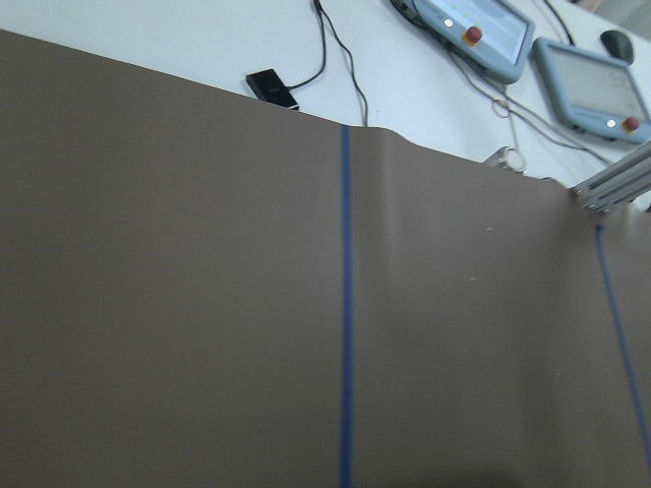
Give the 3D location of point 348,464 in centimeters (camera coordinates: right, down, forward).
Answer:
(2.0, 18.7, 40.4)

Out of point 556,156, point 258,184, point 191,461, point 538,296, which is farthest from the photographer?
point 556,156

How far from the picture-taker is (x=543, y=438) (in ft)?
1.673

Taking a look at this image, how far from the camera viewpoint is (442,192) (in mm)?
588

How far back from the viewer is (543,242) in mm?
638

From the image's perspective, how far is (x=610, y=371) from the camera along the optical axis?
1.967 feet

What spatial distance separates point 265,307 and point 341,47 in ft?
1.649

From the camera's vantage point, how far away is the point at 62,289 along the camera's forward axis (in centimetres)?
35.9

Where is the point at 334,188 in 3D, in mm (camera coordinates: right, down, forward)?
(9, -63, 515)

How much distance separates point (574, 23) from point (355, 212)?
3.076ft

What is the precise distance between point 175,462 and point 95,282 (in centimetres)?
15.1

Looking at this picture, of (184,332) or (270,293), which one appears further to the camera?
(270,293)

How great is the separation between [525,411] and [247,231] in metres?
0.355

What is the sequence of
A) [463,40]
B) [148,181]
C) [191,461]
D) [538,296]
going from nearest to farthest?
[191,461]
[148,181]
[538,296]
[463,40]

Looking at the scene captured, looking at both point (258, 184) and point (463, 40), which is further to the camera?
point (463, 40)

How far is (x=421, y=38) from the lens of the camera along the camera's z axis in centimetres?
86.0

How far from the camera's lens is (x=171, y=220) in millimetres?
419

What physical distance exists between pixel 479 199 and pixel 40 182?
48.9 cm

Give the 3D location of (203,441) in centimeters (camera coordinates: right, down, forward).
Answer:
(-9.3, 15.0, 36.2)

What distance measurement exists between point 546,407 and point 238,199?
0.408 m

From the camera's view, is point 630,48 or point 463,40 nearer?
point 463,40

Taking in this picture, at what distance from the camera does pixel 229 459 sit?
14.37 inches

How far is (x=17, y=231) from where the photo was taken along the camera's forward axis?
14.22 inches
